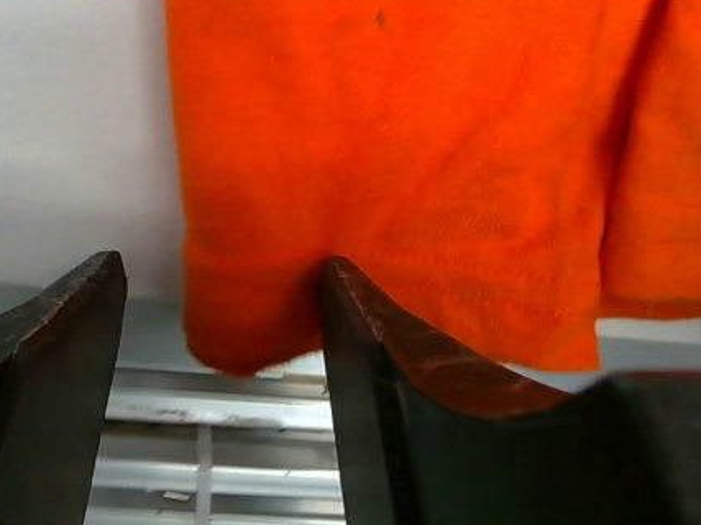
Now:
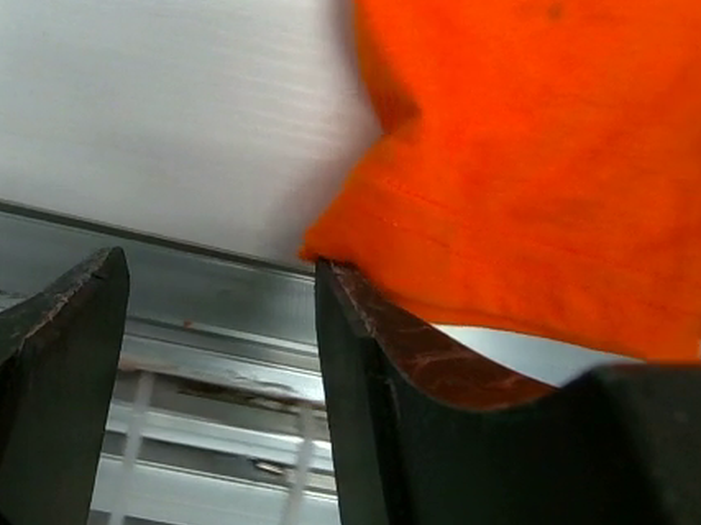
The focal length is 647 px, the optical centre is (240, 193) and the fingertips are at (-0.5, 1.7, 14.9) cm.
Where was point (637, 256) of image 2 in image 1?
[510, 260]
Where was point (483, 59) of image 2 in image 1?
[313, 77]
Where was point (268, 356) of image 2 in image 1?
[165, 384]
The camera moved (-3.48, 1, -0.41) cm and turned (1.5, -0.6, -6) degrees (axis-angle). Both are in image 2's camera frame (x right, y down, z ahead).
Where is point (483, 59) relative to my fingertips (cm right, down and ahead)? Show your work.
Same point in image 1: (313, 77)
Lens distortion: small
Corrected for the turn = (313, 77) rotated by (-1.5, 0.6, 6) degrees = (330, 103)
Parallax in x = 330 - 483 = -153 px
Pixels from centre = 330 - 240 = 90 px
Depth = (focal length · move right - pixels from centre · move ahead) / parallax = (647 · (-3.48) - 90 · (-0.41)) / (-153) = (-2251.56 - (-36.9)) / (-153) = -2214.66 / (-153) = 14.5 cm
Right of the camera = (x - centre x) · depth / focal length = (483 - 240) · 14.5 / 647 = 5.4 cm
Down from the camera = (y - centre y) · depth / focal length = (59 - 193) · 14.5 / 647 = -3.0 cm
Offset = (right, down, depth) - fingertips = (5.4, -3.0, 14.5) - (-0.5, 1.7, 14.9) = (5.9, -4.7, -0.4) cm
Would closing now pinch that exact spot? no
